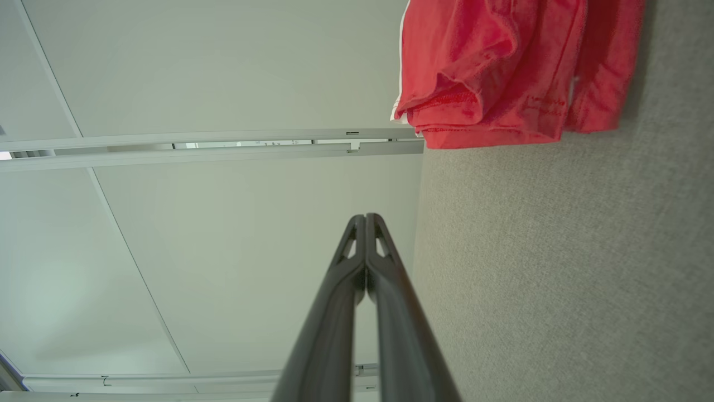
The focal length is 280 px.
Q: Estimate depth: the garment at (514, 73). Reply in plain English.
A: The camera sees the garment at (514, 73) at a depth of 13.6 cm.
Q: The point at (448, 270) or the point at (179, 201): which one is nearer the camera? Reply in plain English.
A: In the depth comparison of the point at (448, 270) and the point at (179, 201), the closer one is the point at (448, 270).
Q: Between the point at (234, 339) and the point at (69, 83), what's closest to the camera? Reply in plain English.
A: Weighing the point at (234, 339) against the point at (69, 83) for camera distance, the nearer is the point at (69, 83).
